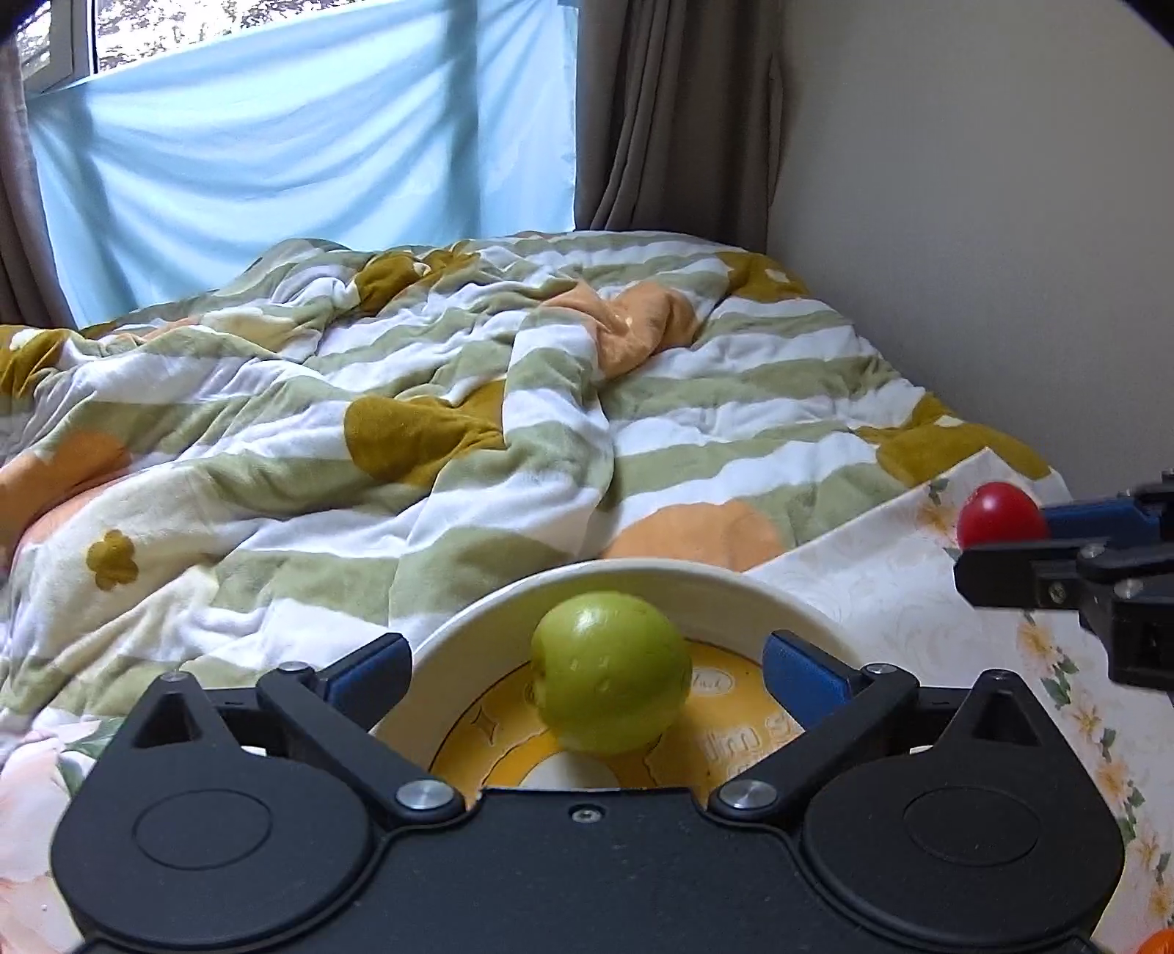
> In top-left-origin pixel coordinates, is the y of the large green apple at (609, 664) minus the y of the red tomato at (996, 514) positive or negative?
positive
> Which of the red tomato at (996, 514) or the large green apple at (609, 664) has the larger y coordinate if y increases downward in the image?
the large green apple
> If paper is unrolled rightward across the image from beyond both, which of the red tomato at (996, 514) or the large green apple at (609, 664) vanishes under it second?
the red tomato
